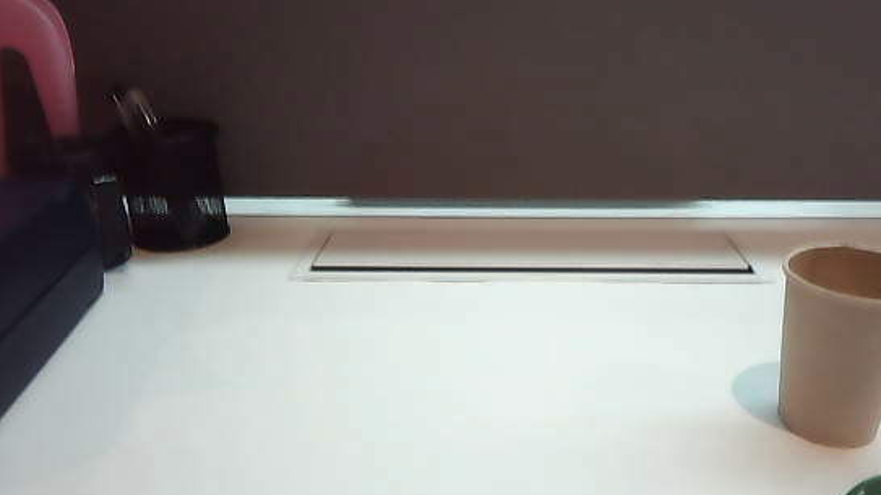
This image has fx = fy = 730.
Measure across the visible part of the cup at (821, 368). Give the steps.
Real size ≈ 10.9 cm
Endpoints: (795, 432), (870, 251)
Size in the image = sqrt((870 - 795)^2 + (432 - 251)^2) = 196 px
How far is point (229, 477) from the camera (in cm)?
36.9
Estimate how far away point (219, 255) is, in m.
0.635
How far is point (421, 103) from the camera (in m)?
0.666
